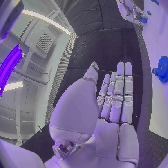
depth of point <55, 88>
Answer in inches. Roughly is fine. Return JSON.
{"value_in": 50}
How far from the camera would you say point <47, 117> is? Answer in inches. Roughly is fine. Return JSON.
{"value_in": 50}
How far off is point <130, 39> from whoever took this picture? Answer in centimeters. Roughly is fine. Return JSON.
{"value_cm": 59}
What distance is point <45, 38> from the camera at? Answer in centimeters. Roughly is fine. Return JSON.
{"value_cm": 150}
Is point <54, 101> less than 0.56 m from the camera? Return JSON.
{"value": false}
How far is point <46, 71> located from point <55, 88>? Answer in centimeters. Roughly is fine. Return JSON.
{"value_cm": 87}
